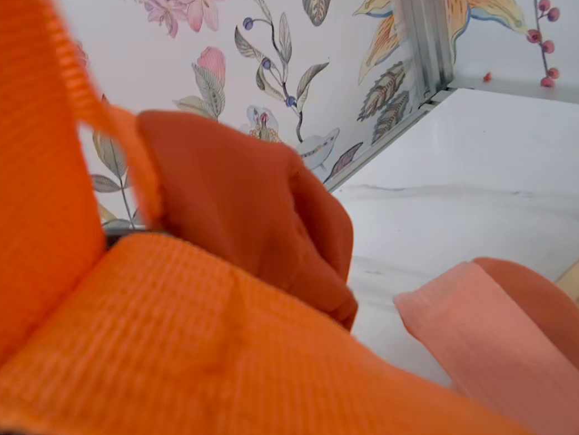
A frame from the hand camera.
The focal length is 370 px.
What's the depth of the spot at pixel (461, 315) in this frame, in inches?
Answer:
6.6
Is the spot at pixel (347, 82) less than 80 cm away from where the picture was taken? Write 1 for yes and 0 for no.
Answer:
1
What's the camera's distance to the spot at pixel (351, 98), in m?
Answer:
0.536
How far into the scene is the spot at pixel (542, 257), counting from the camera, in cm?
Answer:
32.3
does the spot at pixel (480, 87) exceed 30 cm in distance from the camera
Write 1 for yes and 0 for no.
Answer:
1
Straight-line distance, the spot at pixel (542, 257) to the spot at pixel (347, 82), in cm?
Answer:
30.3
